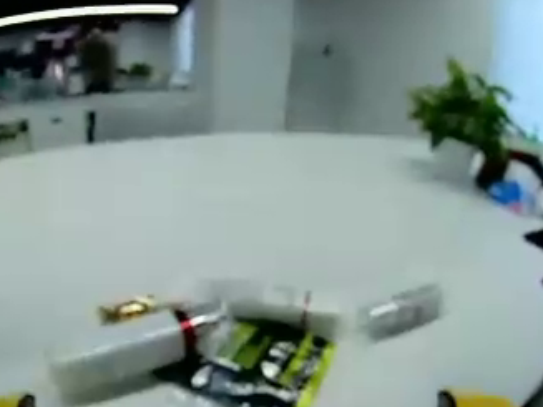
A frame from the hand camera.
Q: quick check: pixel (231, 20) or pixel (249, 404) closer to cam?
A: I'd say pixel (249, 404).
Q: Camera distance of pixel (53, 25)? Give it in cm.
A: Roughly 397 cm from the viewpoint.
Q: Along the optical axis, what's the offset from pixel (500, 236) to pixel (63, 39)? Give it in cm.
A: Pixel (63, 39) is farther by 331 cm.
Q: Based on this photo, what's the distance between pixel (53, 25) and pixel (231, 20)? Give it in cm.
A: ~333 cm
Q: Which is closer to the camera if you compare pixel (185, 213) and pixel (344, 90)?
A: It's pixel (185, 213).
